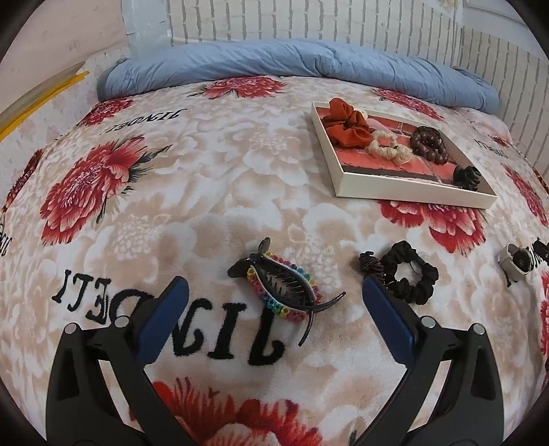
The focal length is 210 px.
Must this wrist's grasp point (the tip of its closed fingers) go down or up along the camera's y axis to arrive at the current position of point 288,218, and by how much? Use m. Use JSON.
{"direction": "up", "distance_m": 0.035}

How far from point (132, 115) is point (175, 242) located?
53.0cm

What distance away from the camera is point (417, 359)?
0.045m

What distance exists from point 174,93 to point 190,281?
2.185 ft

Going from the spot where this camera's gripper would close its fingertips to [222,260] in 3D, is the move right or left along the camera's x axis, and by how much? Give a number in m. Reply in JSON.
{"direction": "left", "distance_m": 0.046}

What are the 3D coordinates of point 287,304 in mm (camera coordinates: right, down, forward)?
(9, 62, 145)

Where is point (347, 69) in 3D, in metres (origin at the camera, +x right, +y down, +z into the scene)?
(0.270, -0.554, 0.613)

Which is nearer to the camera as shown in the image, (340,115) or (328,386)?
(328,386)

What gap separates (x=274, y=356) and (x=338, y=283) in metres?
0.082

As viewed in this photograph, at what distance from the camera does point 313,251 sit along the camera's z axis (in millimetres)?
193

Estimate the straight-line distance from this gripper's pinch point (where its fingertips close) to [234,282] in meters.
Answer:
0.055

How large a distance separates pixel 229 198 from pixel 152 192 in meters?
0.106

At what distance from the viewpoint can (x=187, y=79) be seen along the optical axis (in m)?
0.613

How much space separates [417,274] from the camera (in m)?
0.175

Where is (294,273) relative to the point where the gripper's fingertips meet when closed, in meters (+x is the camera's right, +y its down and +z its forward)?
(0.016, 0.007, 0.027)

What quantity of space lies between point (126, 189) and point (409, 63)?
1112 millimetres

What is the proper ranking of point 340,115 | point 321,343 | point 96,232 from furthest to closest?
point 340,115, point 96,232, point 321,343

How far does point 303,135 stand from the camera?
0.333 m

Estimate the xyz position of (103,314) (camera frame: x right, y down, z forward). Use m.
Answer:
(-0.160, 0.090, 0.135)

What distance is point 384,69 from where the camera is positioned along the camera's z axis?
60.1 centimetres

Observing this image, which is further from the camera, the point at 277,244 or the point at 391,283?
the point at 277,244

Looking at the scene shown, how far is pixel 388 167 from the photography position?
281 mm

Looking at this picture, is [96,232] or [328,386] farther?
[96,232]

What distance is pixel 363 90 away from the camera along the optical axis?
1.943ft

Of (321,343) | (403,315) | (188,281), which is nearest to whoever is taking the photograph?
(403,315)

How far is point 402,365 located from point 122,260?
276 mm

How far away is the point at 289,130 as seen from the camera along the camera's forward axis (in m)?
0.342
